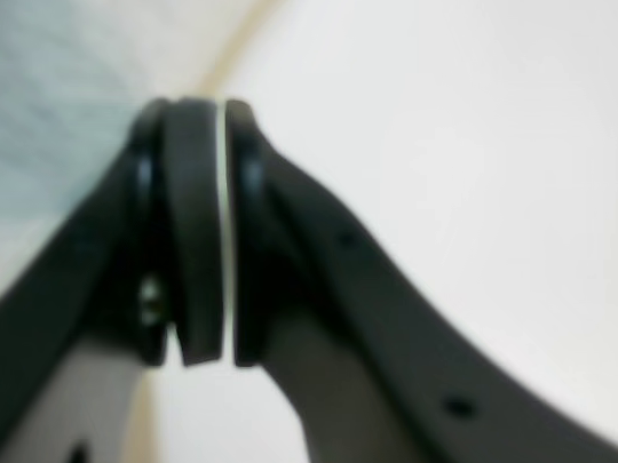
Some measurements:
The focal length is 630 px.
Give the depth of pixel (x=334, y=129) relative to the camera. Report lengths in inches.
Roughly 7.6 inches.

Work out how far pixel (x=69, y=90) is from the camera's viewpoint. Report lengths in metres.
Around 0.151 metres.

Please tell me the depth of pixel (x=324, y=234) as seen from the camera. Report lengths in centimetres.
About 8.6 centimetres from the camera.

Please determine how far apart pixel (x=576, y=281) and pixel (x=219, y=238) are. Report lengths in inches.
Close to 7.0 inches.

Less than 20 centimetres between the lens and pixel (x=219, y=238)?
yes

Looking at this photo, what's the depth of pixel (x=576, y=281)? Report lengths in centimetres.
Approximately 23.6 centimetres.

